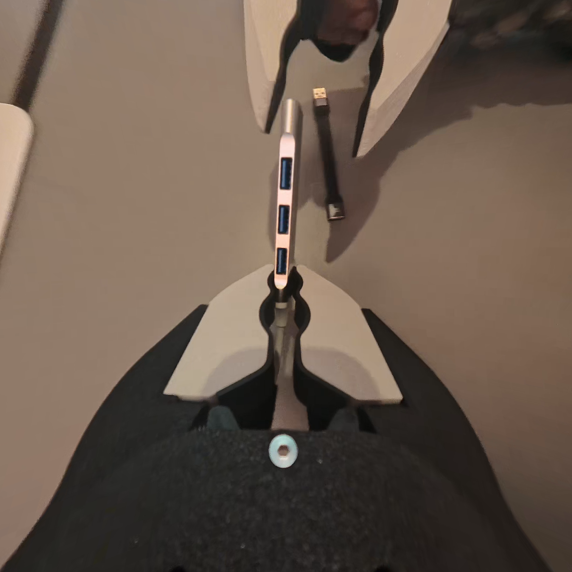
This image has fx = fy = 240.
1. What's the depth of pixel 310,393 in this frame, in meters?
0.071 meters.
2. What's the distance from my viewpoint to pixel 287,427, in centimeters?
21.4 centimeters.
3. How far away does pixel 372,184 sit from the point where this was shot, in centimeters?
23.9 centimeters.
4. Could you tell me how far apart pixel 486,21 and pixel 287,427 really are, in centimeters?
39.8 centimeters.
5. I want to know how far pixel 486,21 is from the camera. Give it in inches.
8.3 inches.
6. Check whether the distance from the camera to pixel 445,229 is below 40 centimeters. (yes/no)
Yes.
